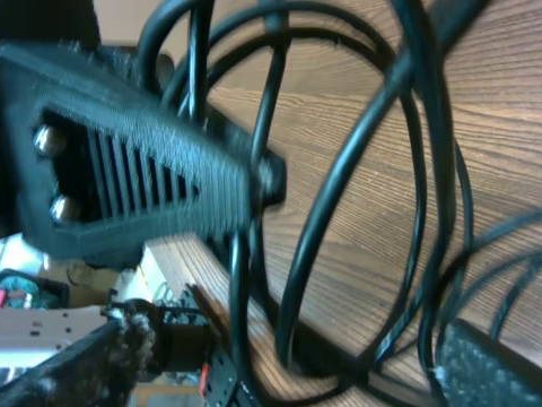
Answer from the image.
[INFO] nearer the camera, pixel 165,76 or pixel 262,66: Pixel 165,76.
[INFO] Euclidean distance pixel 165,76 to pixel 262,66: 63.4cm.
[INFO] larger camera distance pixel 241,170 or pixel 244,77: Pixel 244,77.
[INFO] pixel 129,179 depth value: 10.5cm.
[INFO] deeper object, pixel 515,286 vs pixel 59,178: Pixel 515,286.
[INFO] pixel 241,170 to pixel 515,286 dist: 25.3cm.
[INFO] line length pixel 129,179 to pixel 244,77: 70.6cm.
